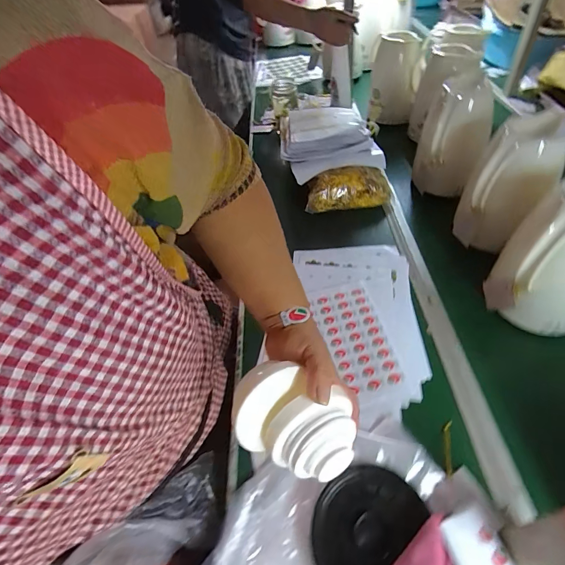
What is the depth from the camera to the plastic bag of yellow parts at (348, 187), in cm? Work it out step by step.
Edges: (307, 196), (390, 188)
True size across the line of sight ≈ 19.6 cm
Size in pixels = √((390 - 307)² + (196 - 188)²) = 83 px
Focal length ≈ 340 px
Depth = focal length × true size / size in pixels = 340 × 19.6 / 83 = 80.3 cm
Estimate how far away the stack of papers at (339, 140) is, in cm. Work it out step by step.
Edges: (280, 152), (383, 152)
True size across the line of sight ≈ 26.6 cm
Size in pixels = 383 - 280 = 103 px
Depth = focal length × true size / size in pixels = 340 × 26.6 / 103 = 87.8 cm
